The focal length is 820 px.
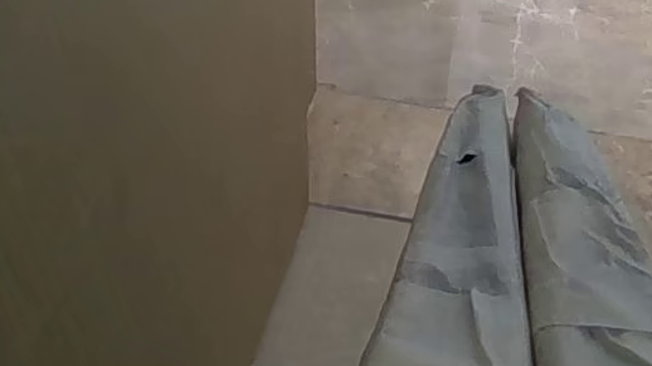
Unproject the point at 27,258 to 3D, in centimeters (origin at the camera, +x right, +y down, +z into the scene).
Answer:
(-15.5, 3.9, 45.3)

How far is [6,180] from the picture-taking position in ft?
1.38

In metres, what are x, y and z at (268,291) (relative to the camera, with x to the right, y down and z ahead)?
(-0.066, 0.129, 0.997)

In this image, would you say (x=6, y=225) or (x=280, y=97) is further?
(x=280, y=97)

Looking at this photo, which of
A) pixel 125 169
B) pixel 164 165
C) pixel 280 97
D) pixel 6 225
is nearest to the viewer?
pixel 6 225

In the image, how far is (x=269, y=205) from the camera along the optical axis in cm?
92.9

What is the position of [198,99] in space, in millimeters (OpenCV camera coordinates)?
(-97, -65, 652)

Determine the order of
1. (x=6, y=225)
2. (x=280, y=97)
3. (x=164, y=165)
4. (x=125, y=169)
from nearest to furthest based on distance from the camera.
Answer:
(x=6, y=225) < (x=125, y=169) < (x=164, y=165) < (x=280, y=97)

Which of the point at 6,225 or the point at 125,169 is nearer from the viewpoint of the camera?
the point at 6,225

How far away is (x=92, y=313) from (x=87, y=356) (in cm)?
2.8

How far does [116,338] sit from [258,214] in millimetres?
321

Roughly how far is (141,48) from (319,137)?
726 mm

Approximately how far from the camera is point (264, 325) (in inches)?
39.21

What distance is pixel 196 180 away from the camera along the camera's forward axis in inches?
26.90

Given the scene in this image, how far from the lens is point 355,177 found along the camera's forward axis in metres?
1.19

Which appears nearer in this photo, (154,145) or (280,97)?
(154,145)

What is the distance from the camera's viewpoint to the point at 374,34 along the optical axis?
57.57 inches

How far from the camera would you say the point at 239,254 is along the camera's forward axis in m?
0.85

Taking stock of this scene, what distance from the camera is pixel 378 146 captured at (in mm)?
1244

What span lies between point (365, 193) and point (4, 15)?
0.81 metres

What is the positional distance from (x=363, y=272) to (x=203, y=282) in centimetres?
36.2

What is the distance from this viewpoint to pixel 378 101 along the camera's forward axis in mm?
1328

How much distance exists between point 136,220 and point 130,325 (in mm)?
78
